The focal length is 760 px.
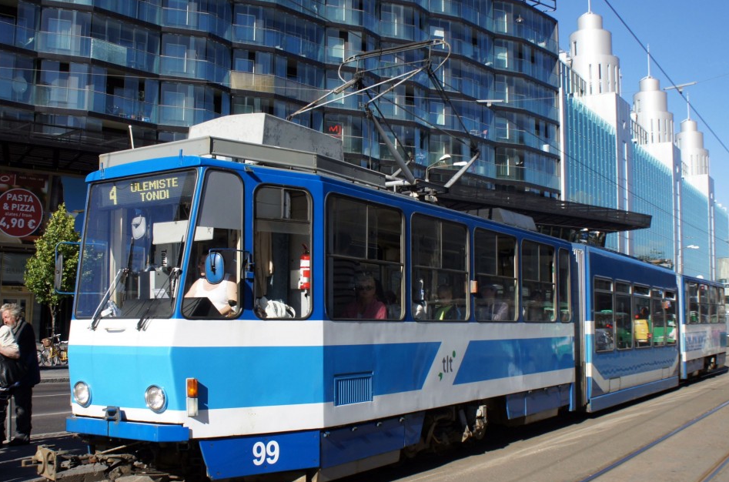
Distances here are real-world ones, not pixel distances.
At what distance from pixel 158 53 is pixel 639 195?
51868 mm

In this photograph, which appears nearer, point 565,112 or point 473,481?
point 473,481

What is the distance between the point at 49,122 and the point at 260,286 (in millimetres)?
31644

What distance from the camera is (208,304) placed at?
6086mm

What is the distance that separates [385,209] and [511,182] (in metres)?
47.2

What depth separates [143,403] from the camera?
6.02m

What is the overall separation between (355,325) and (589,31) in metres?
79.1

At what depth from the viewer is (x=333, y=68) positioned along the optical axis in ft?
146

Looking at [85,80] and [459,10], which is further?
[459,10]

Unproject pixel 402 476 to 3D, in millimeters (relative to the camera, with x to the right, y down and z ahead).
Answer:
(402, 2515, 8064)

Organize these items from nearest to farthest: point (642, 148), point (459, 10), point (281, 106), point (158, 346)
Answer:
point (158, 346)
point (281, 106)
point (459, 10)
point (642, 148)

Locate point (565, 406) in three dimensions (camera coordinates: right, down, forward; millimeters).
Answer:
(3103, 2552, 11765)

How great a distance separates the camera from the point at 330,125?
4439 cm

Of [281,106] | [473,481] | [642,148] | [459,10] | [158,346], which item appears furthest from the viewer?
[642,148]

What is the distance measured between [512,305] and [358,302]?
3.56 meters

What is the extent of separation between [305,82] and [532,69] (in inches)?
836

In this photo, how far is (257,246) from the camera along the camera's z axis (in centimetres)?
638

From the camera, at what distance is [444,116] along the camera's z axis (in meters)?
50.3

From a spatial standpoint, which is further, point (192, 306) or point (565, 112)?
point (565, 112)

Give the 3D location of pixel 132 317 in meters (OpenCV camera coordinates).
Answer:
(-1.92, 0.63, 6.23)

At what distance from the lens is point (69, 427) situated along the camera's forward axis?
6370 mm

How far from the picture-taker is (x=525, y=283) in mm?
10471

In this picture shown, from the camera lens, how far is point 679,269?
80.3 m
